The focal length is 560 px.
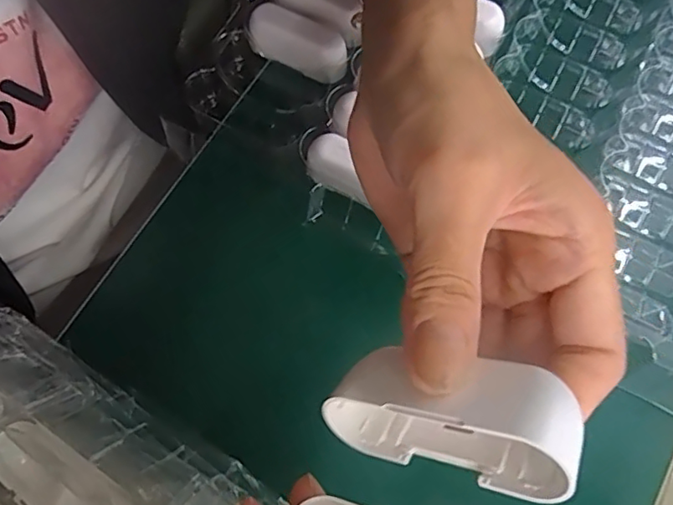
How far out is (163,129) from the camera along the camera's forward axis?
0.318m

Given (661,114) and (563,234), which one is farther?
(661,114)

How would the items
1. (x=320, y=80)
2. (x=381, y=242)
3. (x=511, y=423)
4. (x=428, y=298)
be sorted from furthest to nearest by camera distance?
(x=320, y=80) > (x=381, y=242) > (x=428, y=298) > (x=511, y=423)

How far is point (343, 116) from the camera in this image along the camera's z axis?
318mm

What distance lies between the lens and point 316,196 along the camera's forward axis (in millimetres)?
317

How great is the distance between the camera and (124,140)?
372mm

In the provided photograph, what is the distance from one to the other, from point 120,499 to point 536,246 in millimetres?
179

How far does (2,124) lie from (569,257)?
0.242m

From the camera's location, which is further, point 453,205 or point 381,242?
point 381,242

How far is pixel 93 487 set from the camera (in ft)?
0.701

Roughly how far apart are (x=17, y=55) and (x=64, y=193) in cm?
13.4

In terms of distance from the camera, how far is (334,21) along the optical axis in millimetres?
338

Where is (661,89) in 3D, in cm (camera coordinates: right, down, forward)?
(20.2, -10.2, 36.5)

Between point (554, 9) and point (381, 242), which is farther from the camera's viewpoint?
point (554, 9)

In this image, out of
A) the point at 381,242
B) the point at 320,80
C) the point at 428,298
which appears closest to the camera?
the point at 428,298

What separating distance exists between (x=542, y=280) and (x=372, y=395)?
0.219ft

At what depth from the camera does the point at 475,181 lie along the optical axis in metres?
0.150

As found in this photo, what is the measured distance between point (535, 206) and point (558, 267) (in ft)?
0.065

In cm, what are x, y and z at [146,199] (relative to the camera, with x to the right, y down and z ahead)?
(-13.4, -3.8, 38.7)

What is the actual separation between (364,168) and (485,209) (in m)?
0.067

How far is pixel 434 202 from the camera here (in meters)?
0.154

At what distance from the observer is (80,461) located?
0.216m

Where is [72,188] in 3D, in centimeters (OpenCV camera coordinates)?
(-17.4, -4.2, 35.8)
